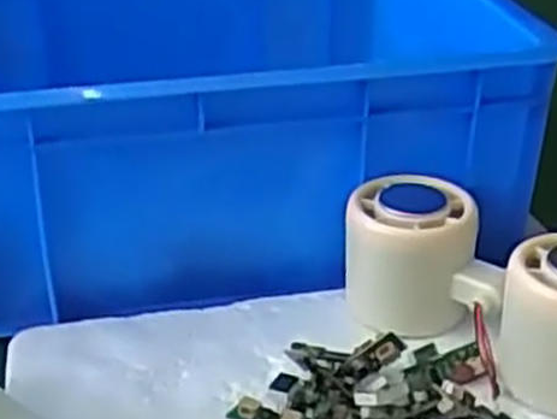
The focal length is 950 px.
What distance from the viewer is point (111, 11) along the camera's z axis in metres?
0.611

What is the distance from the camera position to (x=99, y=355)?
41.5 centimetres

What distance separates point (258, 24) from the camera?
629 mm

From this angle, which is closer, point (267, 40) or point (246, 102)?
point (246, 102)

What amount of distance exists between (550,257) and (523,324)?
0.028 meters

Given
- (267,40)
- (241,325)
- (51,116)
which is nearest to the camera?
(51,116)

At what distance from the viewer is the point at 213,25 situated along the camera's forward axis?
634 millimetres

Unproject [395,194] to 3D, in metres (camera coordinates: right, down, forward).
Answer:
(0.051, -0.007, 0.425)

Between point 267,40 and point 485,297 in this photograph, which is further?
point 267,40

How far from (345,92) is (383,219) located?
0.057 meters

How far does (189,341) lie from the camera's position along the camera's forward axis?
0.426m

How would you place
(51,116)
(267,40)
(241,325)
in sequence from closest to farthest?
(51,116), (241,325), (267,40)

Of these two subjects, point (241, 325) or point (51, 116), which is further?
point (241, 325)

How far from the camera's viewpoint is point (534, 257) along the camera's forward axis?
15.03 inches

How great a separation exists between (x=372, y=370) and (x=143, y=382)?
96 millimetres

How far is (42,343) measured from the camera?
1.389 feet

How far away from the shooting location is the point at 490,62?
1.353ft

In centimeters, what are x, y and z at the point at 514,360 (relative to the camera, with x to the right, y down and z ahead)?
(9.3, 6.0, 38.3)

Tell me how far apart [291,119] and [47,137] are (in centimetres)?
10.6

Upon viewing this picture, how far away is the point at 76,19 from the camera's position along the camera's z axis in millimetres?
609

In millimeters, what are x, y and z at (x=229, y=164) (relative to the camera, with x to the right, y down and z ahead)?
(-23, -21, 432)

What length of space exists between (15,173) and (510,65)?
21.9cm

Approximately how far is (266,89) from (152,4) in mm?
253
